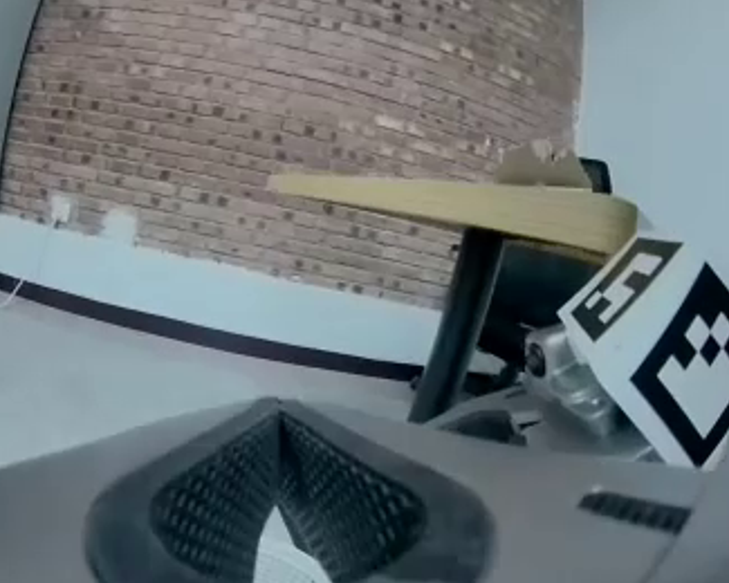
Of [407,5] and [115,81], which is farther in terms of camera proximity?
[407,5]

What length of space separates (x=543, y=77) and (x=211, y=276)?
6.128 feet

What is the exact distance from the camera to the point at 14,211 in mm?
960

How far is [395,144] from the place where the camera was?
1.37 m

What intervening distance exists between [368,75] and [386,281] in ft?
2.92

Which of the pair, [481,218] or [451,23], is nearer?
[481,218]

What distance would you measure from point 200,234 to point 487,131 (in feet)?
4.47

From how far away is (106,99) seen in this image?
969mm

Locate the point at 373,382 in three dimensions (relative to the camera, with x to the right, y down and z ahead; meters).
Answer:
(0.046, 0.405, 1.535)

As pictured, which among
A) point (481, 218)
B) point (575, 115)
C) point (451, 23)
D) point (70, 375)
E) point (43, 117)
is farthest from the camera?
point (575, 115)

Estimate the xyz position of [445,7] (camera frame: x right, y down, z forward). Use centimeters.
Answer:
(44.2, -125.5, 125.7)

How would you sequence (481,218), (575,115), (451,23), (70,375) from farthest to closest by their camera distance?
(575,115)
(451,23)
(70,375)
(481,218)

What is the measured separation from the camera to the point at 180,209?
1.19 meters

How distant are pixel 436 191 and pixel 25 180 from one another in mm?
1674

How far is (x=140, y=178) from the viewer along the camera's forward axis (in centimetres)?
110.8

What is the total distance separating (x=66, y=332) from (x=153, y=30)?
51.44 inches

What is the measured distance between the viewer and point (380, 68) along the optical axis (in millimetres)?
1259

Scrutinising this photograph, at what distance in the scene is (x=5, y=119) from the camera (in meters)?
0.79

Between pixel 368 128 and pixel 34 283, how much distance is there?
163.2cm

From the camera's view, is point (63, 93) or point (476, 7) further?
point (476, 7)

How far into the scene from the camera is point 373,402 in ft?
4.46

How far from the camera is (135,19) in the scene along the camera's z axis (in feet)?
2.96

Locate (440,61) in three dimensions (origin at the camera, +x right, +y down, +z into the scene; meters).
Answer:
(0.385, -0.991, 1.322)
